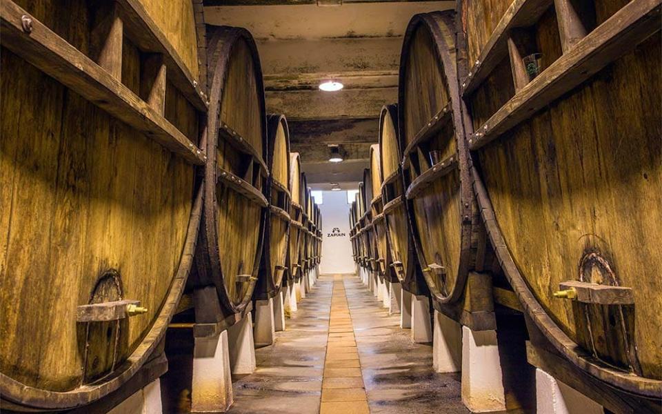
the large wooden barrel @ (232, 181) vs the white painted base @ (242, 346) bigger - the large wooden barrel
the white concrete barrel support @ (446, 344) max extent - 0.58m
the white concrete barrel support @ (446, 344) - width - 0.29m
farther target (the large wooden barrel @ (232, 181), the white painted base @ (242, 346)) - the white painted base
